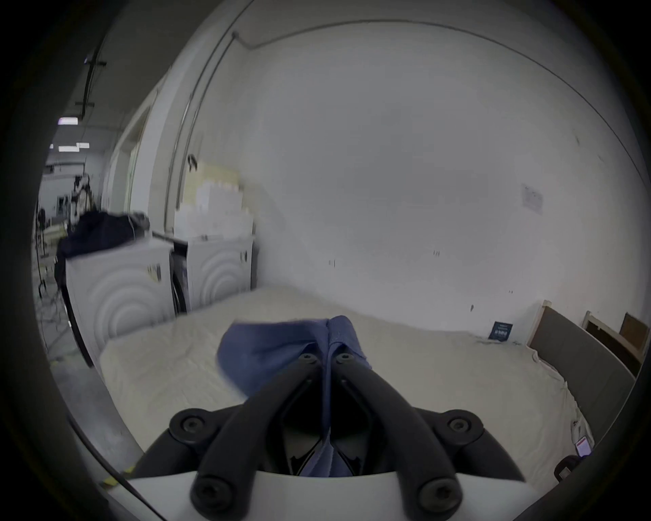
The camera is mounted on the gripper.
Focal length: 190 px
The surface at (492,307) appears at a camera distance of 36.1 inches.
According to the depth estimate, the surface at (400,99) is 36.6 inches from the camera.
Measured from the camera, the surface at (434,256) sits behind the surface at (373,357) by 12.0 inches.
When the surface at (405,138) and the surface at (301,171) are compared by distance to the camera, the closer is the surface at (405,138).
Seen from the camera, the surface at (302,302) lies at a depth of 46.8 inches.
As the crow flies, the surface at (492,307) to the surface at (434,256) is 22.1 inches.
